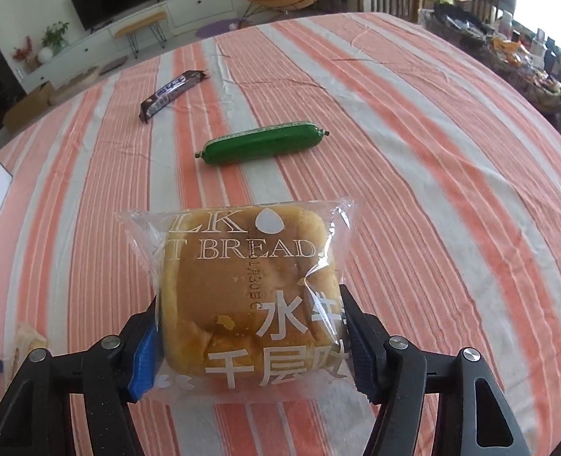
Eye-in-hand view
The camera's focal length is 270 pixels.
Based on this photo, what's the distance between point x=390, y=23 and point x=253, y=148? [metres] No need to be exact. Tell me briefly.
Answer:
Measured point to point, point x=390, y=23 and point x=253, y=148 are 0.46m apart.
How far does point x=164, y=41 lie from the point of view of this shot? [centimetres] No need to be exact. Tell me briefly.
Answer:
The camera sees point x=164, y=41 at a depth of 190cm.
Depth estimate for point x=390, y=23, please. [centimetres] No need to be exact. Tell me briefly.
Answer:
Point x=390, y=23 sits 39cm from the camera.
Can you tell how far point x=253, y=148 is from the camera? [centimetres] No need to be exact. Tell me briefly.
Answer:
Point x=253, y=148 is at a depth of 20cm.
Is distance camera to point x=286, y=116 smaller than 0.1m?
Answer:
no
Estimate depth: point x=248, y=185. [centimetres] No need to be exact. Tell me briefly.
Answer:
Point x=248, y=185 appears at a camera distance of 20cm.
